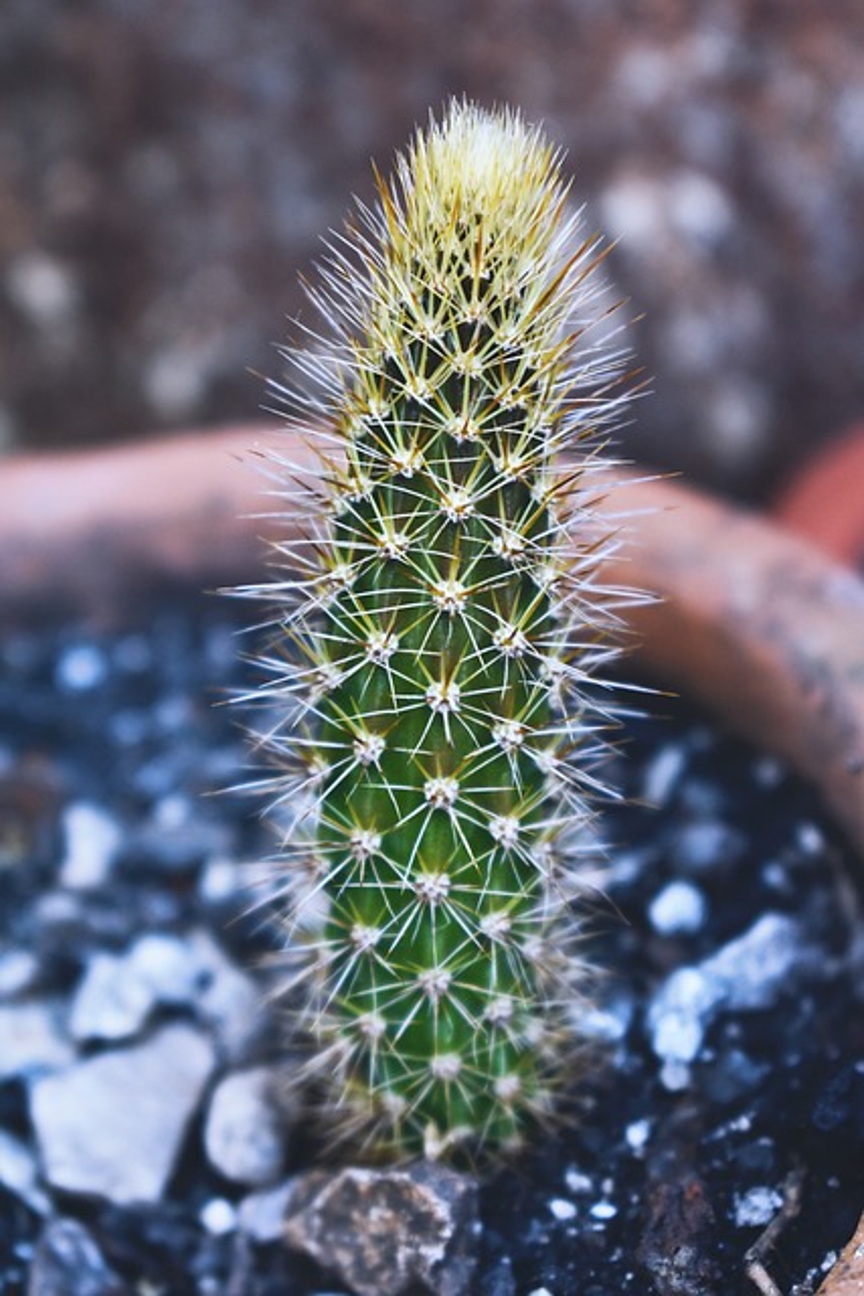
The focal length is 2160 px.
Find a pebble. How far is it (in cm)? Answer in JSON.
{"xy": [124, 1116], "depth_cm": 19.3}
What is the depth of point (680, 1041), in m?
0.19
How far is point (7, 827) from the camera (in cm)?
22.9
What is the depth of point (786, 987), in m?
0.19
